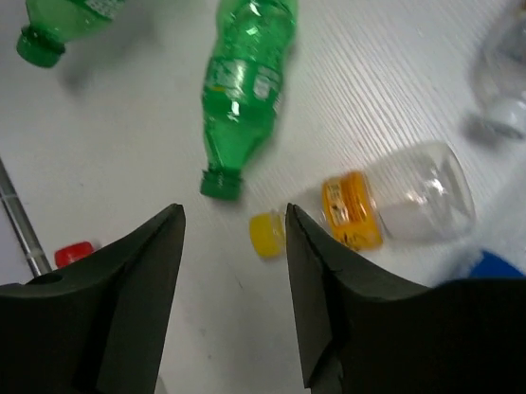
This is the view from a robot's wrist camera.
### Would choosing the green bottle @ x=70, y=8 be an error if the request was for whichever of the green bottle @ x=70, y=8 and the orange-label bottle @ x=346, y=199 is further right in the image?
yes

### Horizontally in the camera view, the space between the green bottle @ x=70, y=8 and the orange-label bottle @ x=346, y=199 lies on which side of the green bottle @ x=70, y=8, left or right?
right

